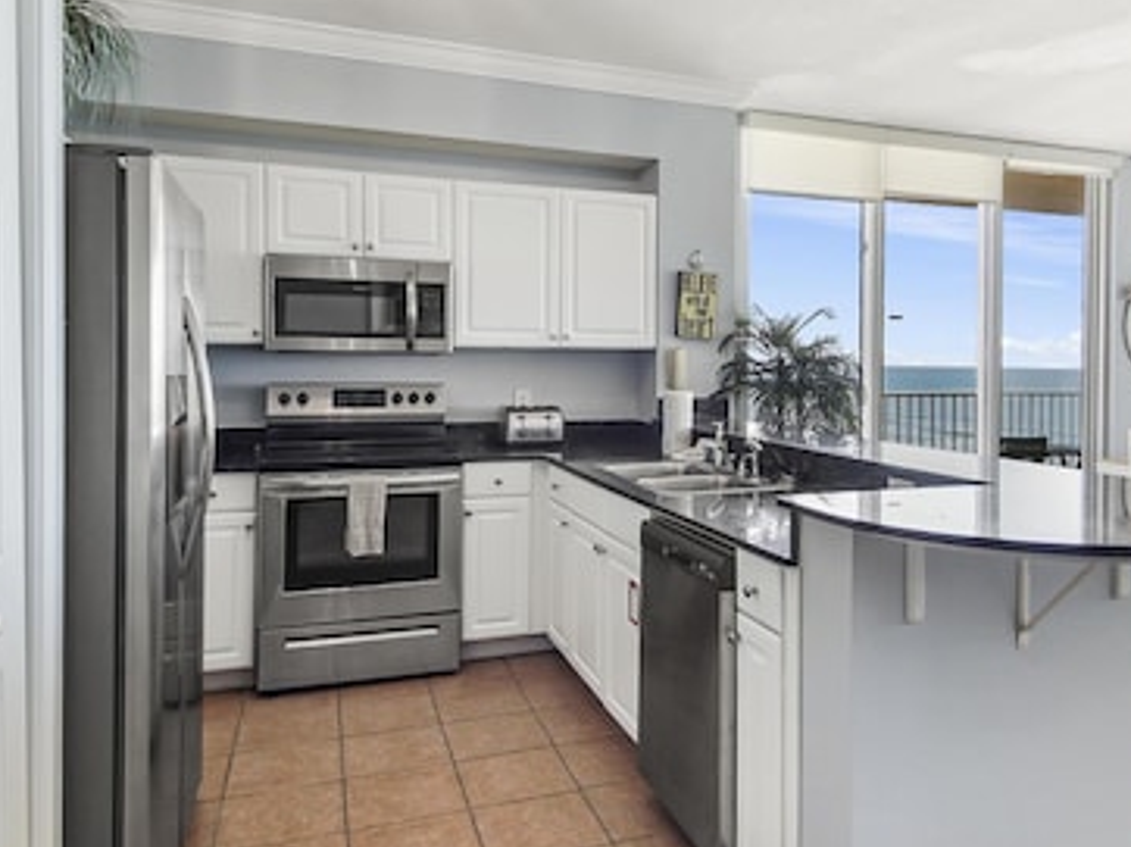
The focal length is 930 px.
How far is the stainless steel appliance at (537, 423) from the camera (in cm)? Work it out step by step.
Edges: (501, 425), (564, 425)
Real size ~ 30.0 cm
Size in pixels = 564 - 501 = 63 px
Depth = focal length * real size / size in pixels = 930 * 30.0 / 63 = 442.9 cm
